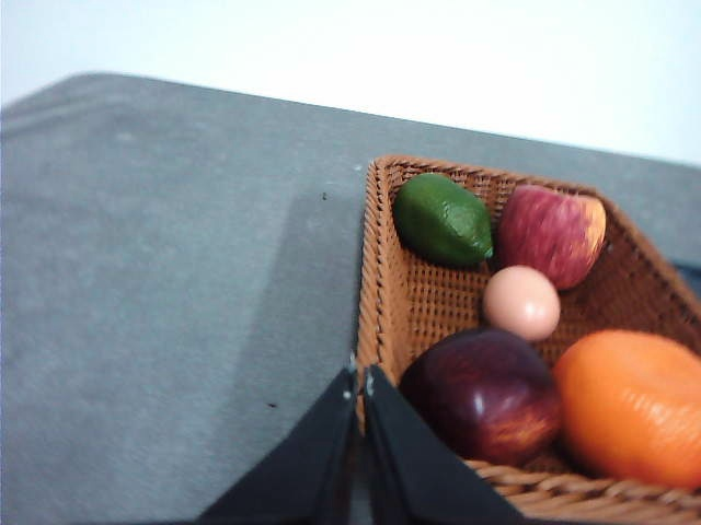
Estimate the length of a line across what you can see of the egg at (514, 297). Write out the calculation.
Physical size: about 4.5 cm
Endpoints: (486, 286), (559, 316)
Apparent size = sqrt((559 - 486)^2 + (316 - 286)^2) = 79 px
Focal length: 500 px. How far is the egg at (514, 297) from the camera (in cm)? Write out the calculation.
Depth = focal length * physical size / apparent size = 500 * 4.5 / 79 = 28.5 cm
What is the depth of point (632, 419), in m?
0.205
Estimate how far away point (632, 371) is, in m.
0.218
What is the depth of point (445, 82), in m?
0.679
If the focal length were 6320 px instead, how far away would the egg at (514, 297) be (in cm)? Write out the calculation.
Depth = focal length * physical size / apparent size = 6320 * 4.5 / 79 = 360.0 cm
